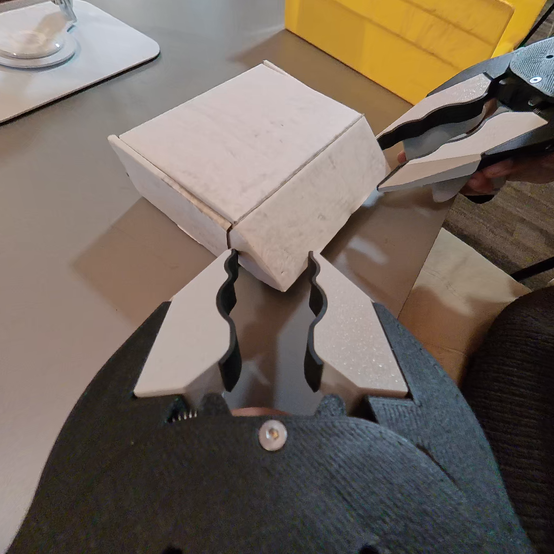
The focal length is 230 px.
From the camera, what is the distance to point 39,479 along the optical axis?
11.9 centimetres

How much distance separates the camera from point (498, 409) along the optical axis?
16.6cm

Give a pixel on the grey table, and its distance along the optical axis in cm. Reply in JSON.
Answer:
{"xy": [60, 269], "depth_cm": 16.4}

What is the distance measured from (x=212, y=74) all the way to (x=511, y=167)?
32.7 cm

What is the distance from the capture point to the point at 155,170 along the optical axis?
0.146 m

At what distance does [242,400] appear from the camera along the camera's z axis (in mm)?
146

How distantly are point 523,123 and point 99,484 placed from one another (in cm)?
26.8

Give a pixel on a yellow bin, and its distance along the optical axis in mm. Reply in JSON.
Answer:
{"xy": [389, 39], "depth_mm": 281}

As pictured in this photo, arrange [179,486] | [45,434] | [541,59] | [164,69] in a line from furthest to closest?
1. [164,69]
2. [541,59]
3. [45,434]
4. [179,486]

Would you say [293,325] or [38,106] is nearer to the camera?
[293,325]

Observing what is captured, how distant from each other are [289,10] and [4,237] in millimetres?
447

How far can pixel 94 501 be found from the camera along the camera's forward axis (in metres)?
0.041

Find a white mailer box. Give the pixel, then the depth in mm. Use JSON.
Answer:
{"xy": [239, 144], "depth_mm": 160}

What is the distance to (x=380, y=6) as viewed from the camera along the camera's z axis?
267 mm

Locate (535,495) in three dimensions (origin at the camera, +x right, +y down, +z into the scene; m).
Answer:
(0.156, 0.132, 0.141)

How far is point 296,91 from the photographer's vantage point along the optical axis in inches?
7.65

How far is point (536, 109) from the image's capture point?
159 millimetres

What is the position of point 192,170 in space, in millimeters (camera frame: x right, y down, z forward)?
(-53, -67, 146)

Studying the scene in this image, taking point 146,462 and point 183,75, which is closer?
point 146,462

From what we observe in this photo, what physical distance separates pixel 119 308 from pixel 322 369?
15.0 centimetres
